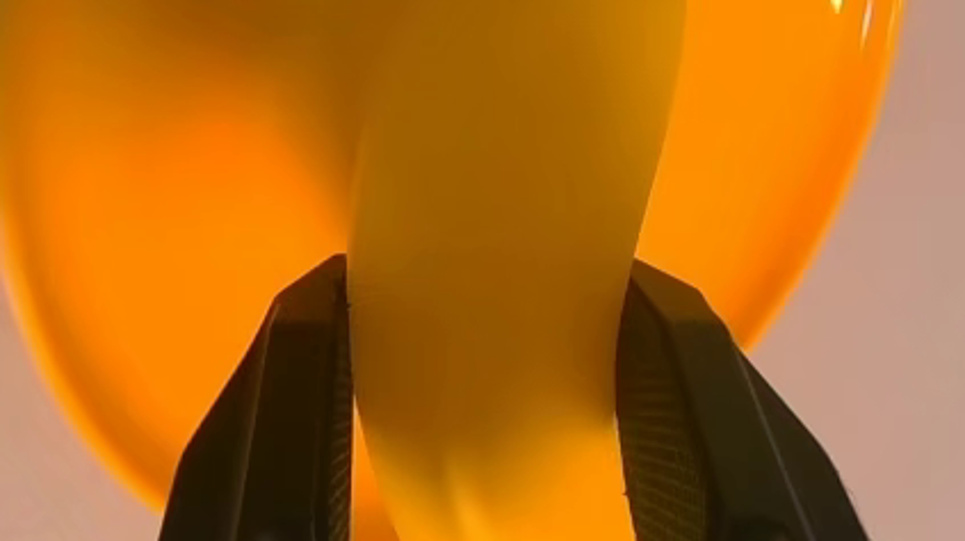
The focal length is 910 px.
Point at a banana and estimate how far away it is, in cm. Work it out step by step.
Position in the image: (523, 94)
Endpoints: (357, 186), (642, 222)
Size in the image = √((642 - 357)² + (222 - 186)²) = 287 px
Real size ≈ 3.5 cm
Distance = focal length · real size / size in the image = 910 · 3.5 / 287 = 11.1 cm
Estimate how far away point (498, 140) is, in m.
0.105
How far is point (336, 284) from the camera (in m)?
0.117
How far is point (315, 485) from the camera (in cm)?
8.3
